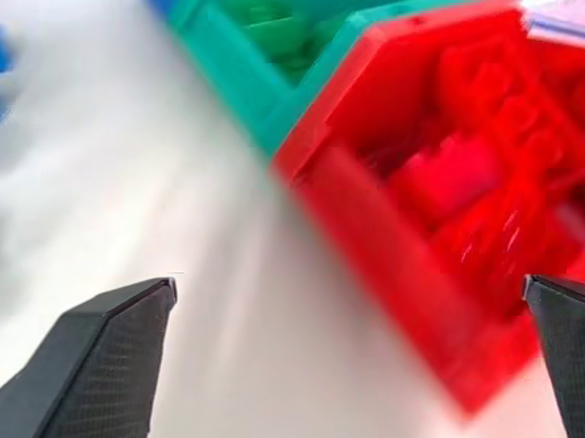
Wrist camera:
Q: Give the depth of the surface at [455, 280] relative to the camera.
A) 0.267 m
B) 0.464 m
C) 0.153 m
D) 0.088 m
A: C)
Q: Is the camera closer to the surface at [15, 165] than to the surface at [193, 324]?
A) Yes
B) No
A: B)
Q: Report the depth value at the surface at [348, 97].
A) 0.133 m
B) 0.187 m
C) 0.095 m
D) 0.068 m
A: B)
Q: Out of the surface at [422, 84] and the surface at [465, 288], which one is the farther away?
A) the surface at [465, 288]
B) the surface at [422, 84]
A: B)
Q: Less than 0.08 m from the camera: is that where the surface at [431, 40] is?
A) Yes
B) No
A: B)
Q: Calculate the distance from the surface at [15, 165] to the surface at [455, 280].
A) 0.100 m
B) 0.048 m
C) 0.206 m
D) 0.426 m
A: C)
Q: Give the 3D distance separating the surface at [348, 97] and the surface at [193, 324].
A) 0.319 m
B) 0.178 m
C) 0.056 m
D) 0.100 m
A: D)
